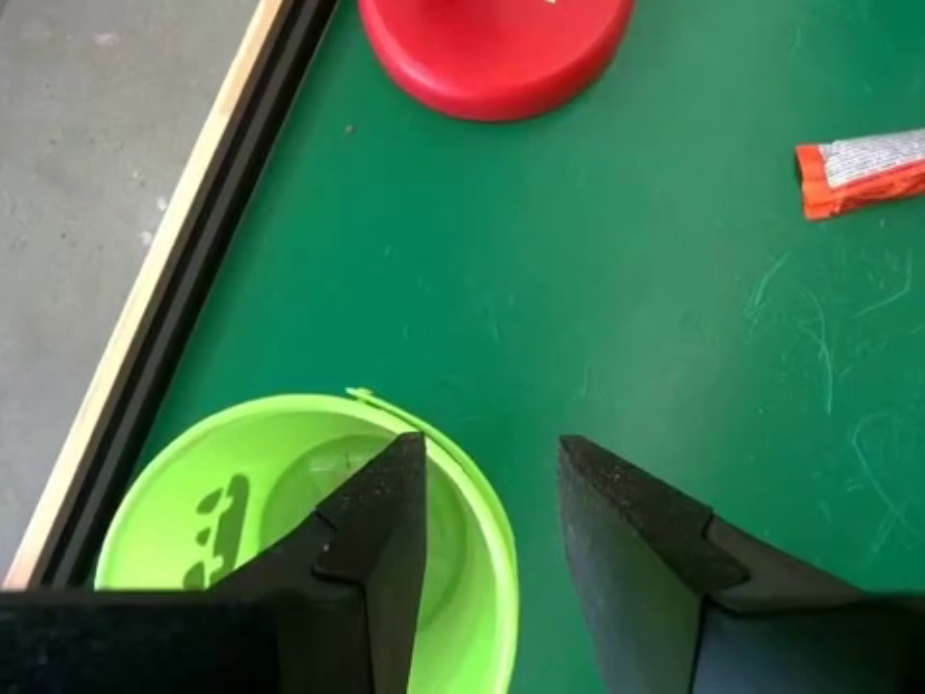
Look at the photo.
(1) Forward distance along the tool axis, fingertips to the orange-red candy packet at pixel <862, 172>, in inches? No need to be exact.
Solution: 9
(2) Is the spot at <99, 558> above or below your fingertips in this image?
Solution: below
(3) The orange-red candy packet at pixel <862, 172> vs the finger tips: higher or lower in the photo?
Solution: higher
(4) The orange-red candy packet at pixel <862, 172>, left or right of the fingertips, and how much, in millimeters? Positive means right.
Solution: +204
